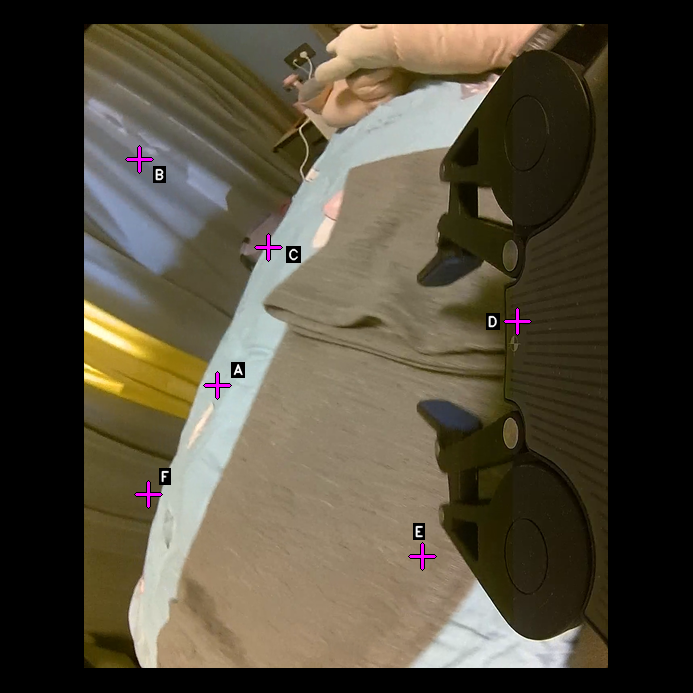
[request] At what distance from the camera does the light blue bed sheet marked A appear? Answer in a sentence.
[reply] The depth at the light blue bed sheet marked A is 0.375 meters.
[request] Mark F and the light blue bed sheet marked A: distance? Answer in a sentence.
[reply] Measured in 3D, the distance from mark F to the light blue bed sheet marked A is 0.766 meters.
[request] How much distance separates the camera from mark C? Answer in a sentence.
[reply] Mark C has a depth from the camera of 0.503 meters.
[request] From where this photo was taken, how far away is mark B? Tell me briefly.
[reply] The camera is separated from mark B by 0.773 meters.
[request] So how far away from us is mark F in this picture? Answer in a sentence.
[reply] Seen from the camera, mark F lies at a depth of 0.739 meters.
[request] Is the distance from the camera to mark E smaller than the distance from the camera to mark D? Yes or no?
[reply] no
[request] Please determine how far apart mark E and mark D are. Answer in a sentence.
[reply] The real-world distance between mark E and mark D is approximately 0.113 meters.
